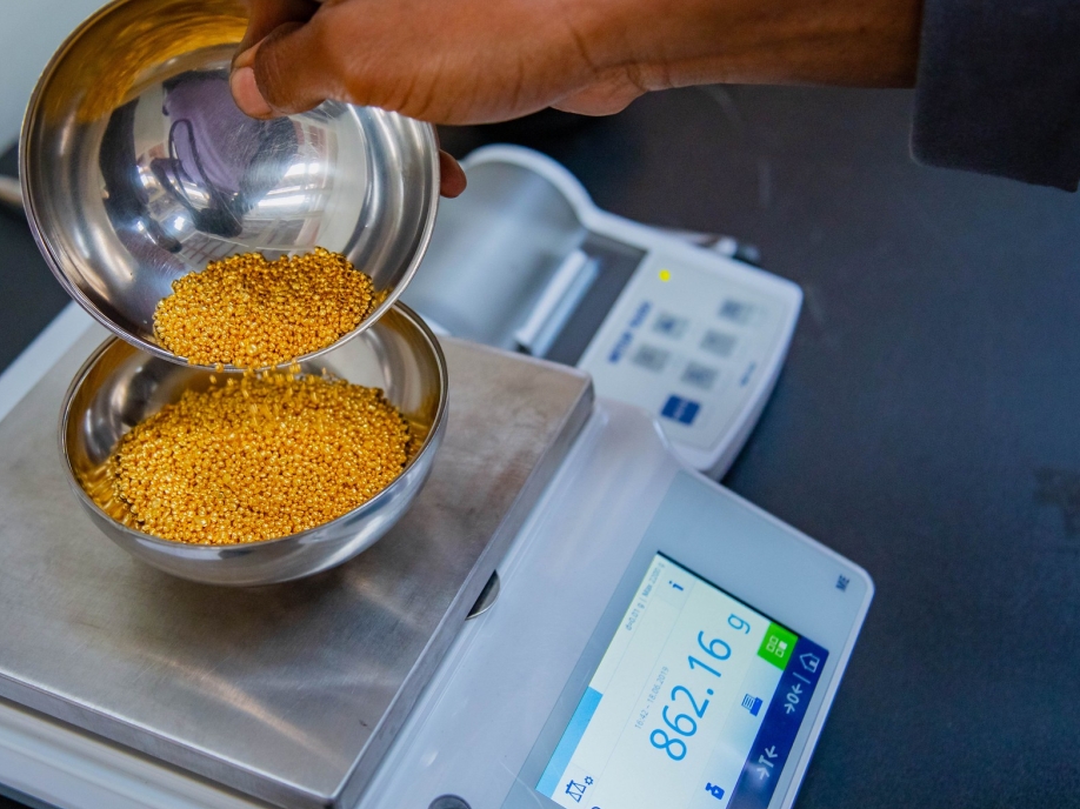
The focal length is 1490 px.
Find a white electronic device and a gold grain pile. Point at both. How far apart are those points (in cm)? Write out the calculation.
White electronic device: pixel (608, 301), depth ≈ 58.8 cm
Gold grain pile: pixel (255, 458), depth ≈ 43.8 cm
Difference across the image ≈ 13.4 cm
Depth difference = 58.8 - 43.8 = 15.0 cm
Distance = √(difference across the image² + depth difference²) = √(13.4² + 15.0²) = 20.1 cm
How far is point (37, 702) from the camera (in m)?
0.42
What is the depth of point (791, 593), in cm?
46.6
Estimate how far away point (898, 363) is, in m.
0.60
